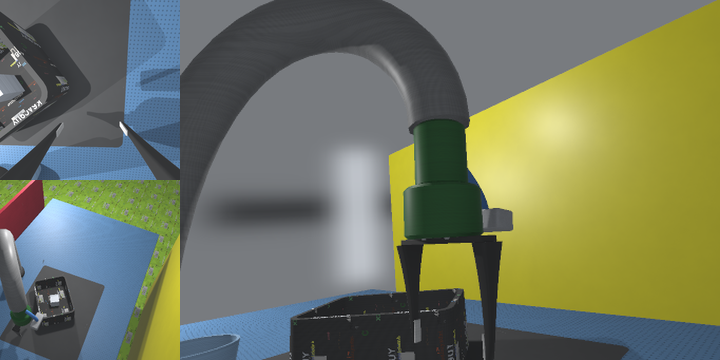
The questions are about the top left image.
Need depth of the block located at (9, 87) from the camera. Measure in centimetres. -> Roughly 14.8 cm.
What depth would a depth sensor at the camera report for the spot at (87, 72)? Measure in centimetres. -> Roughly 16.7 cm.
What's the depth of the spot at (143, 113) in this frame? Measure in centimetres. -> Roughly 17.6 cm.
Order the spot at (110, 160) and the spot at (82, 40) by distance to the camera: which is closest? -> The spot at (82, 40).
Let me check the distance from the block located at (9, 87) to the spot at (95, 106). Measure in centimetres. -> Roughly 18.6 cm.
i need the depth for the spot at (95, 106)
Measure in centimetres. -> Roughly 17.8 cm.
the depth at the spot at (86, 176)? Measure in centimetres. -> Roughly 20.7 cm.
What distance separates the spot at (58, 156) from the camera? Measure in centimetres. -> Roughly 20.1 cm.
